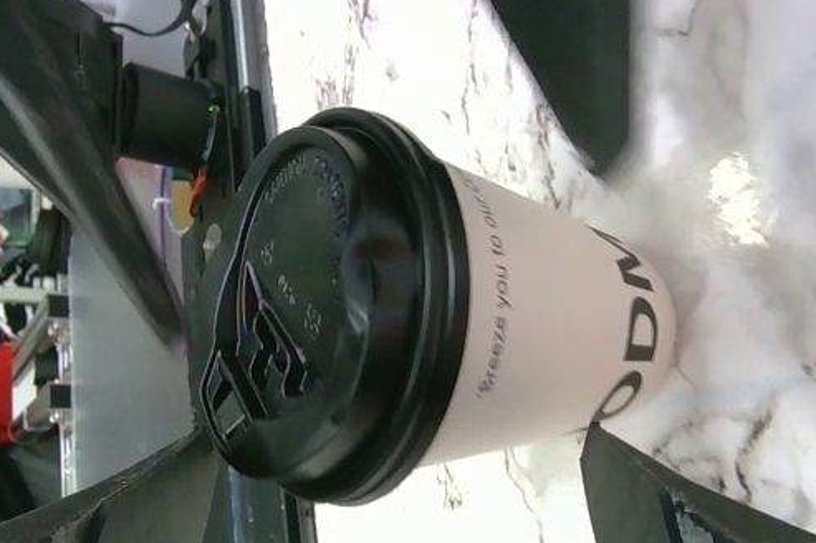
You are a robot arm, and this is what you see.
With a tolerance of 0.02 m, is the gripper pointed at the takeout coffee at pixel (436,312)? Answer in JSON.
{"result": false}
